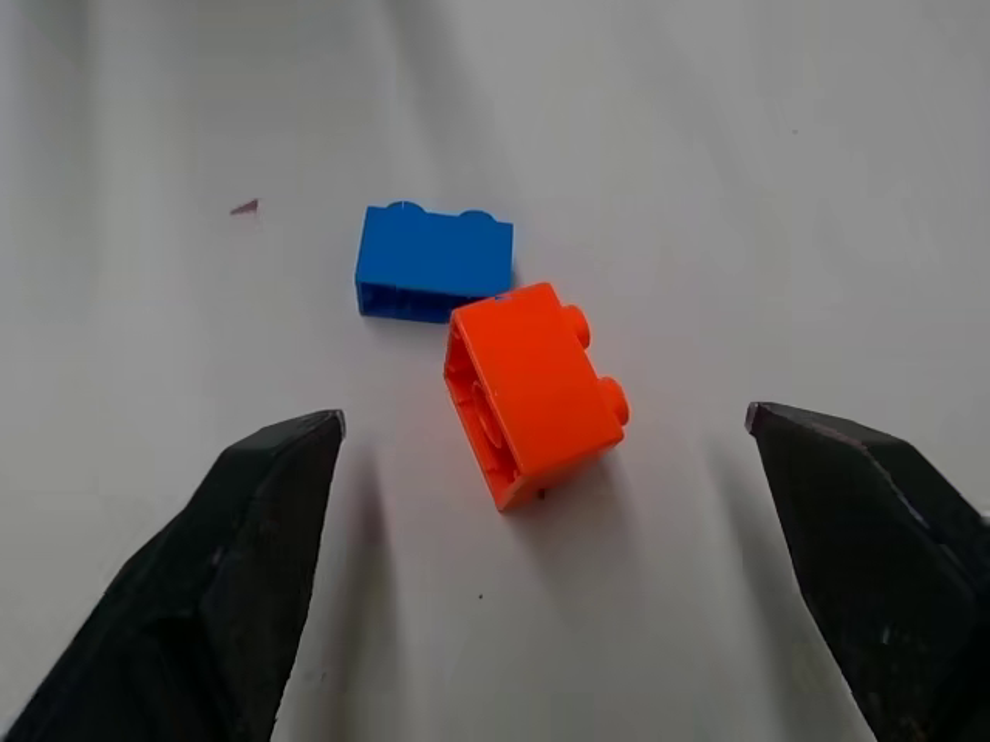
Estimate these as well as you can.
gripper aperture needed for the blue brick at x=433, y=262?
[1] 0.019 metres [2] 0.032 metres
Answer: 2
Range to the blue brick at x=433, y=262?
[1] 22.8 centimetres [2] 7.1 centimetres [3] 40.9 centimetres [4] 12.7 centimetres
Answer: 4
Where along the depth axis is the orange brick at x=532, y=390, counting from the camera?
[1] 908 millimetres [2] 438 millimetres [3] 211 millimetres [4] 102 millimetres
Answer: 4
